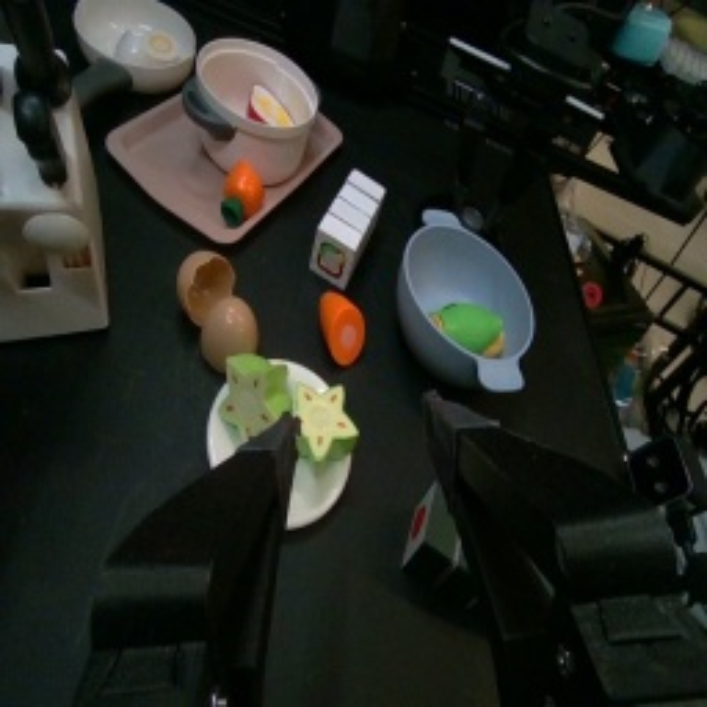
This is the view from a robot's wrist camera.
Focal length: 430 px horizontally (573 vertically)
**Camera-to-point [418, 606] range?**
314mm.

**Which has the larger depth value, point [144, 225] or point [376, 573]?**
Point [144, 225].

**What is the distance between point [418, 606] and point [385, 680], measured point to point?**
46mm.

**I'd like to know which is nearer the camera: point [385, 680] or point [139, 385].**
Point [385, 680].

**what depth is point [241, 150] at**
450mm.

